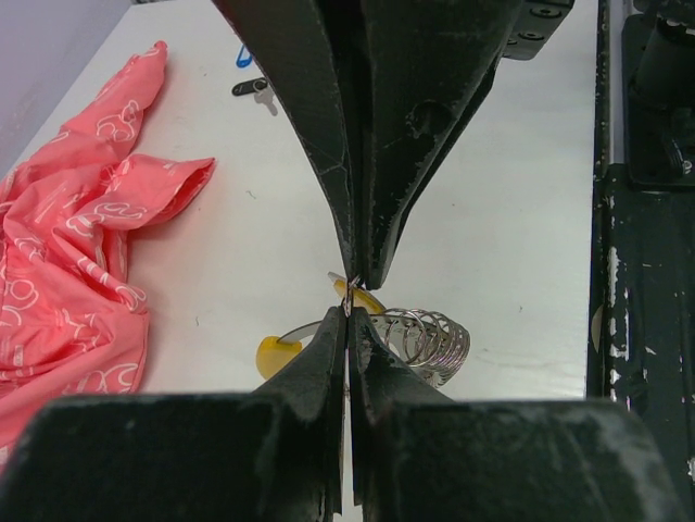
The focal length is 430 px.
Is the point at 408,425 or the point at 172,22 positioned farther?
the point at 172,22

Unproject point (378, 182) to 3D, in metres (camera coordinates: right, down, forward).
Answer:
(0.006, -0.018, 0.098)

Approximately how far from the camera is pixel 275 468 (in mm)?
33

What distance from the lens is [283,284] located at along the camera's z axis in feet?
1.196

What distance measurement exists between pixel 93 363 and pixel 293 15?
12.93 inches

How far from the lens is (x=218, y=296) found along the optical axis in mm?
376

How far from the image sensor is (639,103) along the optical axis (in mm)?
347

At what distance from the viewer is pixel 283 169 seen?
43.0 centimetres

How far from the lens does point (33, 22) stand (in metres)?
0.596

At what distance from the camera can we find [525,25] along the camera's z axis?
0.098m

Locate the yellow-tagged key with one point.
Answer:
[273, 355]

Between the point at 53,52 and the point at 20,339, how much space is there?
0.508 meters

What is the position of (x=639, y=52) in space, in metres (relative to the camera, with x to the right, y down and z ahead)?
(0.254, -0.185, 0.374)

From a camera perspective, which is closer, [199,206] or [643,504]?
[643,504]

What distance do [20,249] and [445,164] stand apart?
1.248ft

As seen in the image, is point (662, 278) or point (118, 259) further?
point (118, 259)

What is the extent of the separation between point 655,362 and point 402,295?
0.171m

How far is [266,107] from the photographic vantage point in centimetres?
48.3
